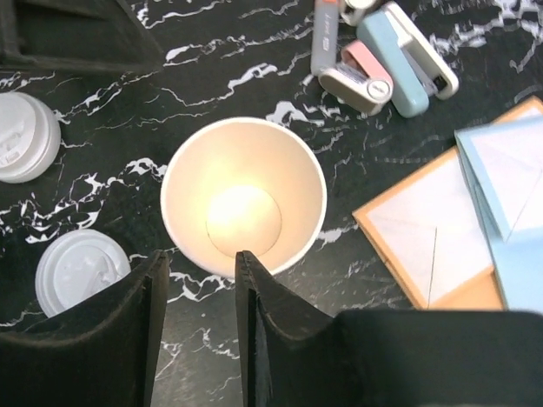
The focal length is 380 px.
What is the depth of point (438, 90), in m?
0.351
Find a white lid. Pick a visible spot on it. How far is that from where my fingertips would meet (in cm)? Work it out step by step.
Where the fingertips would meet: pixel (198, 257), depth ≈ 14.9 cm
White lid: pixel (83, 263), depth ≈ 36.1 cm
Forward = object depth − fingertip depth = 36.1 − 14.9 = 21.2 cm
Right of the fingertips ≈ -12.1 cm
Down from the fingertips ≈ 3.1 cm
Straight-line distance = √(forward² + right² + down²) = √(21.2² + (-12.1)² + 3.1²) = 24.6 cm
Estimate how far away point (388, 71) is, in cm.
34.9
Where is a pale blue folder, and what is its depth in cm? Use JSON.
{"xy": [523, 156], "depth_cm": 33.2}
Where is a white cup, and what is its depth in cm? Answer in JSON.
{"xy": [227, 180], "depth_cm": 28.2}
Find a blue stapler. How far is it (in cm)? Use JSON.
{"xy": [424, 77], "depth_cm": 34.6}
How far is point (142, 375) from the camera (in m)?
0.109
